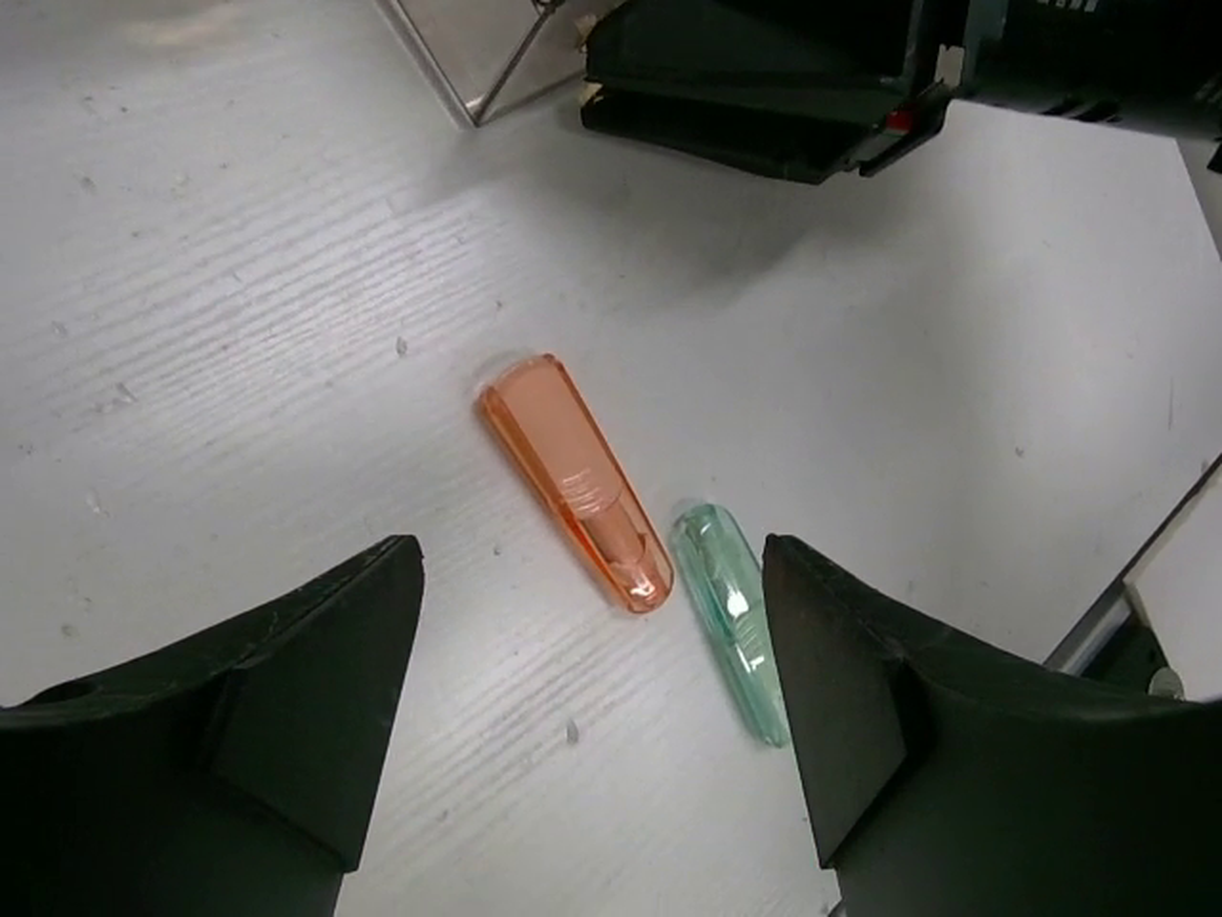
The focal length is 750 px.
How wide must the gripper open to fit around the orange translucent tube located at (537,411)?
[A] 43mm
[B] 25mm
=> [B] 25mm
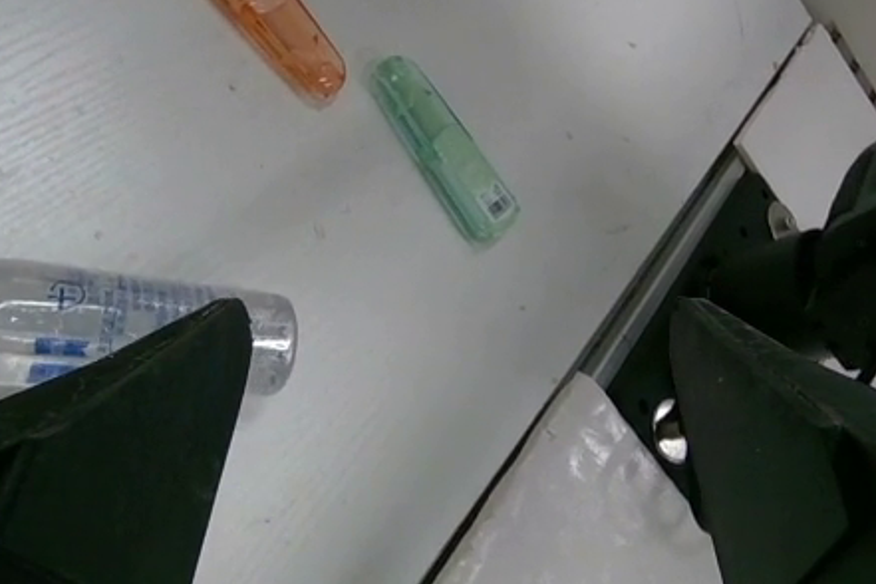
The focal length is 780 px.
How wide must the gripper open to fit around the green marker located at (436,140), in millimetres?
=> 24mm
